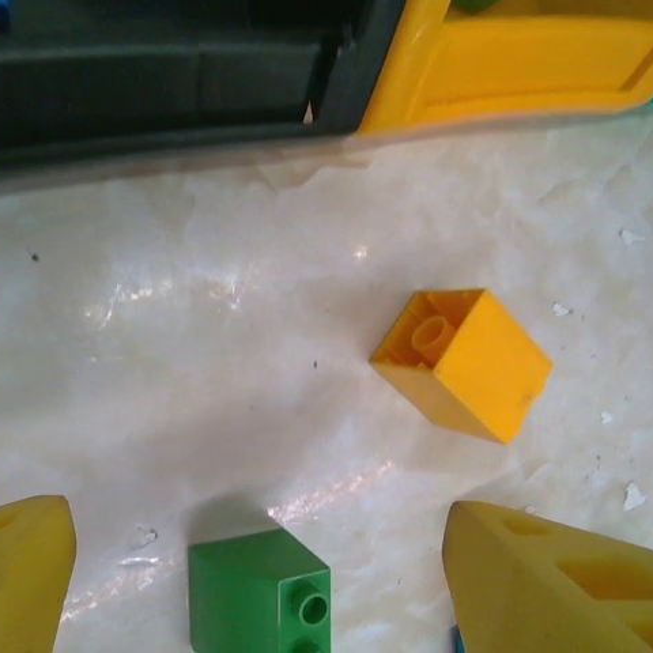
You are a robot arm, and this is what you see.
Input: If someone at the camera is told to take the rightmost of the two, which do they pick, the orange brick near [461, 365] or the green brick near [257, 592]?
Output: the orange brick
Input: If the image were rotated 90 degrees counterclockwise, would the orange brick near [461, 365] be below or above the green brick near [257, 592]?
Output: above
